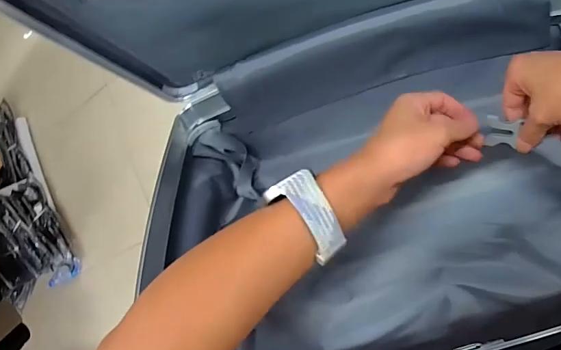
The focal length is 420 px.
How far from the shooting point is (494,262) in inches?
15.39

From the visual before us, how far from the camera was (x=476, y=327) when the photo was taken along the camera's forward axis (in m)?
0.369

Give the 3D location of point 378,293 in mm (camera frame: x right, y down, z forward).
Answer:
(105, 129, 437)

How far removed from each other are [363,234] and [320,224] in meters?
0.236

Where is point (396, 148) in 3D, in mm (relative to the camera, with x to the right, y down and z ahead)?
(83, -20, 299)

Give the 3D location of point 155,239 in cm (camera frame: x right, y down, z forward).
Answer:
(-15.0, 6.8, 47.9)

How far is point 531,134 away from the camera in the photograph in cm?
30.9

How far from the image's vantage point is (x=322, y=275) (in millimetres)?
486

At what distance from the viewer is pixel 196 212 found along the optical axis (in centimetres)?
57.0

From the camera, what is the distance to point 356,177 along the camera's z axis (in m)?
0.289

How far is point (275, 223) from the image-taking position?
27.2 cm

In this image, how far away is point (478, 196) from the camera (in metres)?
0.446

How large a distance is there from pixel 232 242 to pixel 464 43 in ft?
1.425

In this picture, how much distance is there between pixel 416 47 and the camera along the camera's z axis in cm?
52.7
